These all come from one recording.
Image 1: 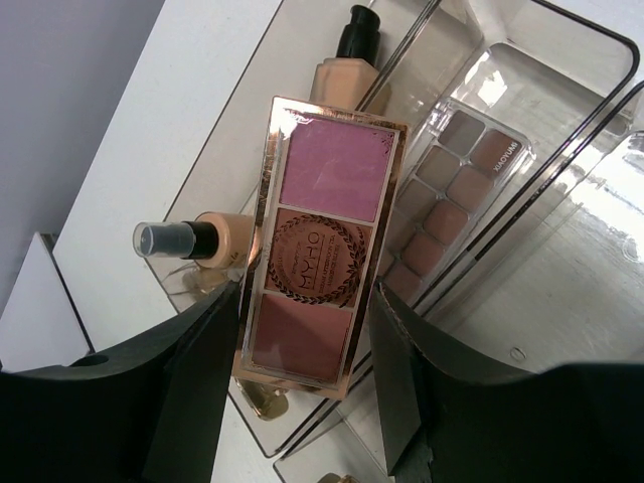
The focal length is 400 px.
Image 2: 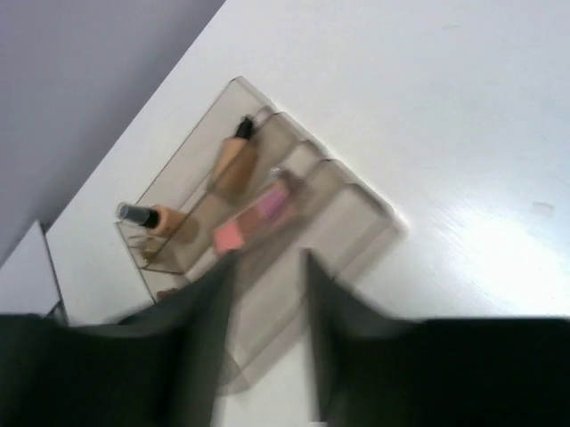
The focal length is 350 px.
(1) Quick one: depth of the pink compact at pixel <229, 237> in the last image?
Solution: Approx. 40.4 cm.
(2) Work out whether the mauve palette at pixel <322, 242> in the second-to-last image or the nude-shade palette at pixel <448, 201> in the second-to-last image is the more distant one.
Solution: The nude-shade palette.
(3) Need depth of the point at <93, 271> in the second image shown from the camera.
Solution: Approx. 52.6 cm.
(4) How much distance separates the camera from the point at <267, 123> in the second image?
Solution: Approx. 42.1 cm.
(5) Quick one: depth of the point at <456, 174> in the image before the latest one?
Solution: Approx. 21.0 cm.
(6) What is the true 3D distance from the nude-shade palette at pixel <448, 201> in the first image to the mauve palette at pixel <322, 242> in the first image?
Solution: Approx. 10.6 cm.
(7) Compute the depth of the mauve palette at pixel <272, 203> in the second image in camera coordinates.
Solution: Approx. 38.8 cm.
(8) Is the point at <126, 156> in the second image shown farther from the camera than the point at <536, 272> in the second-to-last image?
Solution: Yep.
